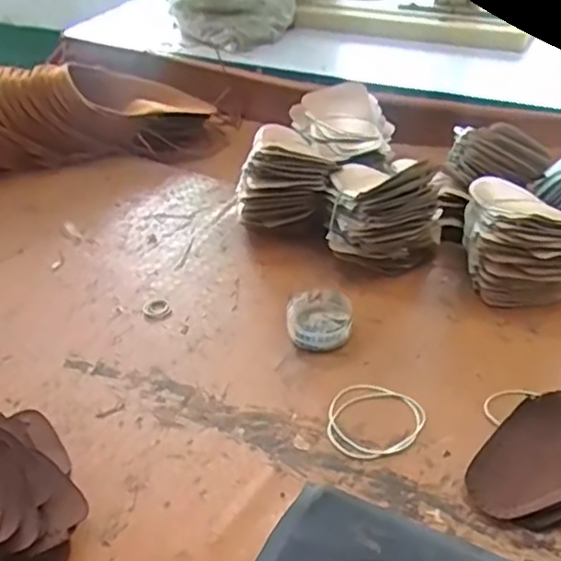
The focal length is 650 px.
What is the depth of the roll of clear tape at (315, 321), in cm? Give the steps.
Edge pixels: (286, 321), (352, 321)
Physical size ~ 6.6 cm
Size in the image = 352 - 286 = 66 px
Distance from the camera = focal length * physical size / size in the image = 650 * 6.6 / 66 = 65.0 cm
